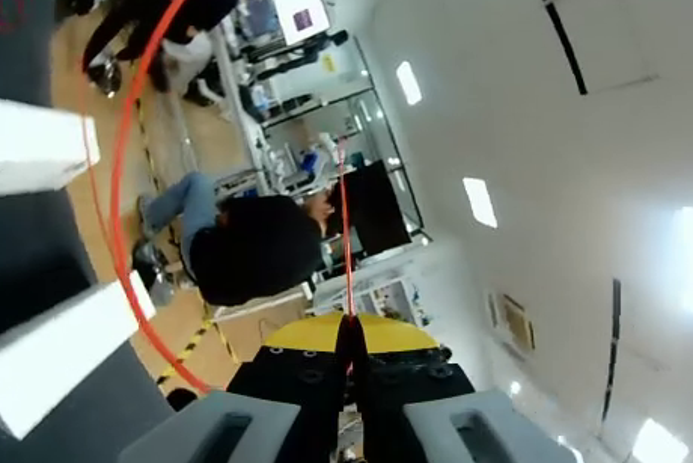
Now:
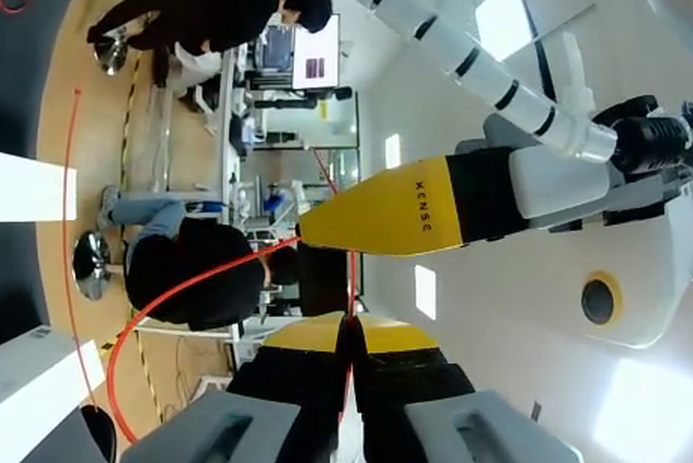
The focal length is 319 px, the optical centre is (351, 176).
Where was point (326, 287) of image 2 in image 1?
[383, 226]
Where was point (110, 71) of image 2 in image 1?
[111, 94]
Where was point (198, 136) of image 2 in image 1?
[215, 127]
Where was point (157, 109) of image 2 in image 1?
[167, 112]
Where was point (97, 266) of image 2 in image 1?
[157, 272]
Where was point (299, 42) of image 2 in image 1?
[279, 3]
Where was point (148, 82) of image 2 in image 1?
[150, 90]
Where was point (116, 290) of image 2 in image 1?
[183, 288]
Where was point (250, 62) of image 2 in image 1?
[240, 36]
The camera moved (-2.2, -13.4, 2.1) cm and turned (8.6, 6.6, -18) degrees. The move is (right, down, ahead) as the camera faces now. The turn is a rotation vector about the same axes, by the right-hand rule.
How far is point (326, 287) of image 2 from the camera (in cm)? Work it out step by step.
In image 1: (383, 226)
Lens distortion: small
With the camera's turn undone = (383, 226) rotated by (-8.6, -6.6, 18) degrees = (322, 278)
Shift in y = 278 − 287 = -9 px, too small to triangulate
Estimated depth ≈ 207.9 cm
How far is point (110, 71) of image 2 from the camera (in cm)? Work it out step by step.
In image 1: (111, 94)
Lens distortion: too large to triangulate
Estimated depth ≈ 138.5 cm
